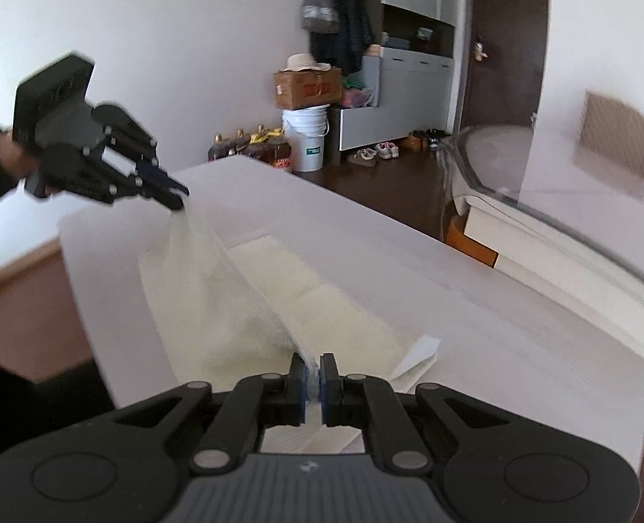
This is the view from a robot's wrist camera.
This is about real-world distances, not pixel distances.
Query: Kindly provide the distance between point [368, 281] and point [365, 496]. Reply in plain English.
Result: The actual distance between point [368, 281] and point [365, 496] is close to 30.3 cm.
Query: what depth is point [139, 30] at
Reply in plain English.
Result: Seen from the camera, point [139, 30] lies at a depth of 127.6 cm.
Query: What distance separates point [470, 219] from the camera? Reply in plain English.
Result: The distance from the camera to point [470, 219] is 36.7 cm.
